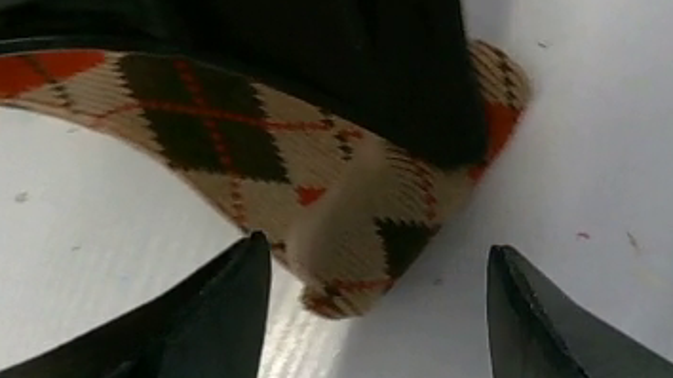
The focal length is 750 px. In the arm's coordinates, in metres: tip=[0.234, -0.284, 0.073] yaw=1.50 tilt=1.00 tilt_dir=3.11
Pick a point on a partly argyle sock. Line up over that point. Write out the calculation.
Partly argyle sock: pixel (346, 206)
Going straight down, the gripper lands at: (398, 260)
Error right in the image ≈ -0.014 m
Error up in the image ≈ 0.014 m
Image right, in the arm's axes = (cos(yaw), sin(yaw)) = (cos(1.50), sin(1.50)) = (0.071, 0.997)
Image up, in the arm's axes = (-sin(yaw), cos(yaw)) = (-0.997, 0.071)
Move = error right × image right + error up × image up = -0.014 × (0.071, 0.997) + 0.014 × (-0.997, 0.071) = (-0.015, -0.013) m
Goal = tip + move = (0.234, -0.284) + (-0.015, -0.013) = (0.219, -0.297) m
Length of the move = √((-0.015)² + (-0.013)²) = 0.01985 m
Already lined up (within 0.02 m)? 0.01985 < 0.02, so yes
